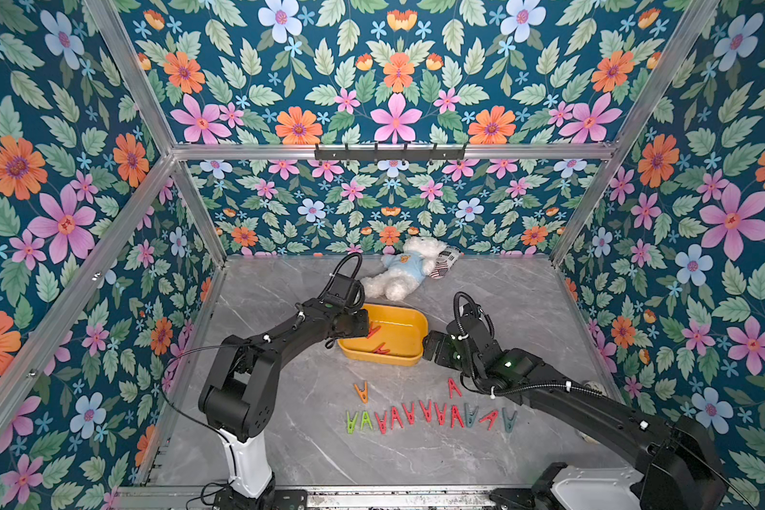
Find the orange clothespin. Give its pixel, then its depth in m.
(362, 392), 0.909 m
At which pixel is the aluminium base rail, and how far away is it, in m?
(365, 507), 0.767 m
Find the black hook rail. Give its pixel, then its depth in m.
(347, 155), 0.941 m
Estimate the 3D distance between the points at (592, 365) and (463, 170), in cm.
65.2
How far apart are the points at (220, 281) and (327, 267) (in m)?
0.36
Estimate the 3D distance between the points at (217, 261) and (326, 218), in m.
0.43
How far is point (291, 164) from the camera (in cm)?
99.3
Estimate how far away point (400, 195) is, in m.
1.08
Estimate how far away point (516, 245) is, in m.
1.23
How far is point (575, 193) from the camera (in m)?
1.07
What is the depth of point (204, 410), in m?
0.51
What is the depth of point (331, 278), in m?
0.78
